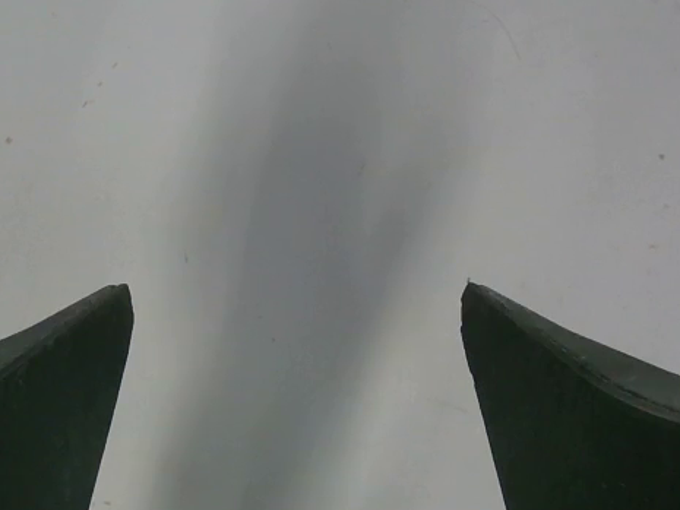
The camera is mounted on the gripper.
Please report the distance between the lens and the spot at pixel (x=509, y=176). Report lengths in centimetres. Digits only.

32.7

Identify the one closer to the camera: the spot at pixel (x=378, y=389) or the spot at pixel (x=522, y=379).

spot at pixel (x=522, y=379)

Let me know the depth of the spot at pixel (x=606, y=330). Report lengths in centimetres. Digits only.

32.1

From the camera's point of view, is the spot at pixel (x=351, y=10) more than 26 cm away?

Yes.

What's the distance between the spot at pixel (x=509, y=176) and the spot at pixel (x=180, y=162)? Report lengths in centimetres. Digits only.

19.3

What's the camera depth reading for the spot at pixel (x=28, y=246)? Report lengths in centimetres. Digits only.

34.9

